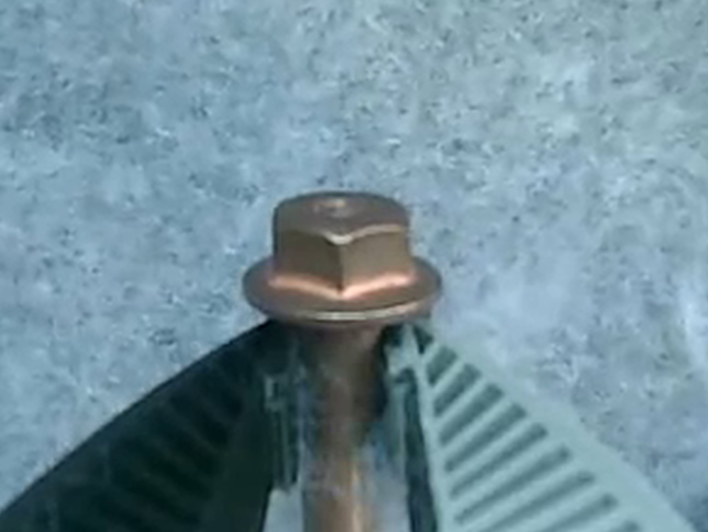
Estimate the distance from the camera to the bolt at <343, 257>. 115 mm.
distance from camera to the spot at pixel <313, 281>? 118 mm.
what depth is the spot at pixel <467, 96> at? 156 mm.
